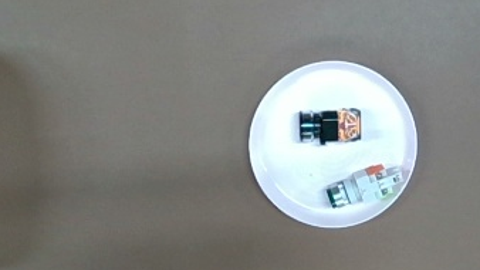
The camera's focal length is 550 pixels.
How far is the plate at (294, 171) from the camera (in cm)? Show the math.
True size ~ 18.5 cm
Opposite edges: (333, 61), (333, 228)
Size in the image = 228 - 61 = 167 px
Depth = focal length * true size / size in the image = 550 * 18.5 / 167 = 60.9 cm
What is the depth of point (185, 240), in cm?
64.4
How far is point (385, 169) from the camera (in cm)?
61.6
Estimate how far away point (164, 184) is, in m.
0.636
